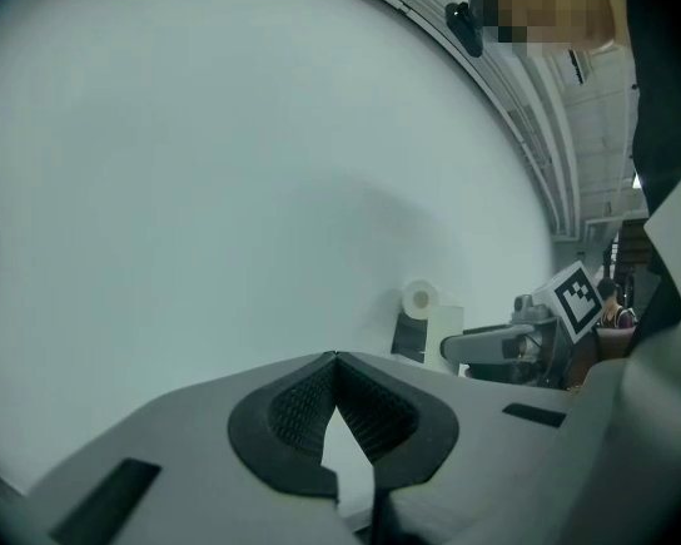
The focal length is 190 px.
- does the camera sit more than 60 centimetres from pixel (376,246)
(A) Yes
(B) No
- B
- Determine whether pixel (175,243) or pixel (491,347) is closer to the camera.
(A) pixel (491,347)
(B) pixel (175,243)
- A
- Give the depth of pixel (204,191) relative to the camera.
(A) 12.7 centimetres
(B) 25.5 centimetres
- B
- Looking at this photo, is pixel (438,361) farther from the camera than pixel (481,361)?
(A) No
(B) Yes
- B
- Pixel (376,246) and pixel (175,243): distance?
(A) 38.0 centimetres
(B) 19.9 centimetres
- A
